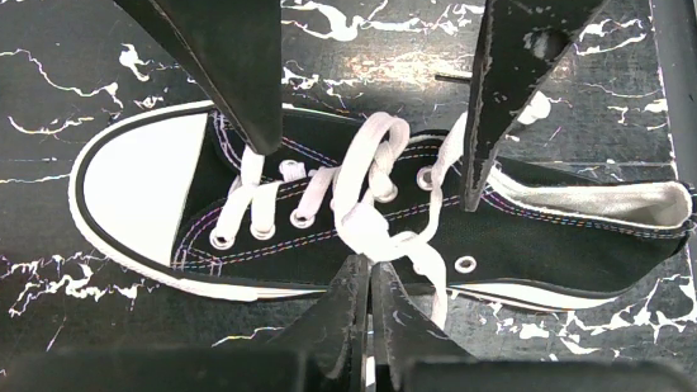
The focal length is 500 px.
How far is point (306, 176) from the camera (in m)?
0.191
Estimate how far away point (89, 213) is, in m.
0.198
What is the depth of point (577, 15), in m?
0.082
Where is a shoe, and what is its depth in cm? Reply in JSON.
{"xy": [211, 217], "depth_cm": 19.3}
